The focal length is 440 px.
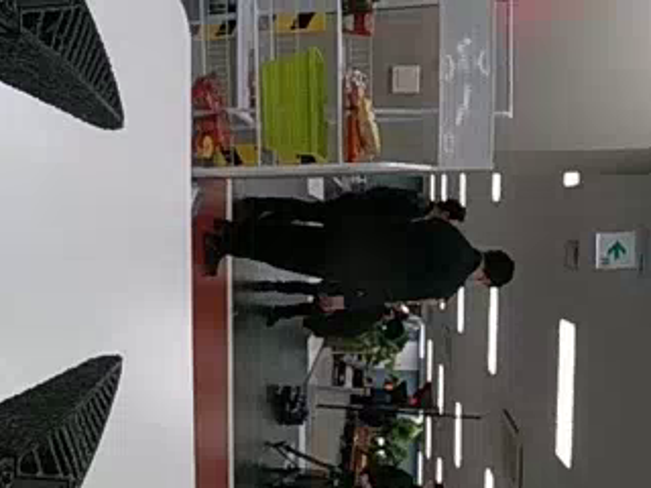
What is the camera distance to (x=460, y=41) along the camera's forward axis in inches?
63.88

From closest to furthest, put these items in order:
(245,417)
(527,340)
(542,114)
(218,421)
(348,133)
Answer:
(348,133), (542,114), (218,421), (245,417), (527,340)

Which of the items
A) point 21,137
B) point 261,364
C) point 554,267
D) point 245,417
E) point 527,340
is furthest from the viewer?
point 527,340

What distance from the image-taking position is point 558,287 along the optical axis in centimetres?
421.4

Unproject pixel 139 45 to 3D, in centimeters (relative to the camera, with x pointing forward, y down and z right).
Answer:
(42.6, -19.8, -18.6)

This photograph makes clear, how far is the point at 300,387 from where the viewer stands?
199.72 inches

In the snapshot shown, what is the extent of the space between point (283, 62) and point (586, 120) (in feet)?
4.582

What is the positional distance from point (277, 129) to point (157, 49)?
1.054 m

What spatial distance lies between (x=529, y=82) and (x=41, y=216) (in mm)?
2159

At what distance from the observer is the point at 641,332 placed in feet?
9.751

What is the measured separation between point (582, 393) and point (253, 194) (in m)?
3.164

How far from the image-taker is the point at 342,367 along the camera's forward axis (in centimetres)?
713.1

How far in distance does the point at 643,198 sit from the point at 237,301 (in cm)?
279.5

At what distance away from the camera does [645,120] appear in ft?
6.469

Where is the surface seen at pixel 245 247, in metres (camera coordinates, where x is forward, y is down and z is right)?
(2.773, 0.020, -0.514)

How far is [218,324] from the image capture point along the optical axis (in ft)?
9.433

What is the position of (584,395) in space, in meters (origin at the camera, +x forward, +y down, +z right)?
(3.710, 1.241, 2.111)

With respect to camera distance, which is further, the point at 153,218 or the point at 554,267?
the point at 554,267

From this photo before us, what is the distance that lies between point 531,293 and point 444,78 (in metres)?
3.884

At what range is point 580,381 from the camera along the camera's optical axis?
376.4 centimetres

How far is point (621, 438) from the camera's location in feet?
10.492

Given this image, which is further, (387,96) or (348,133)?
(387,96)

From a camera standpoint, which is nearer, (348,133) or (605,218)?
(348,133)
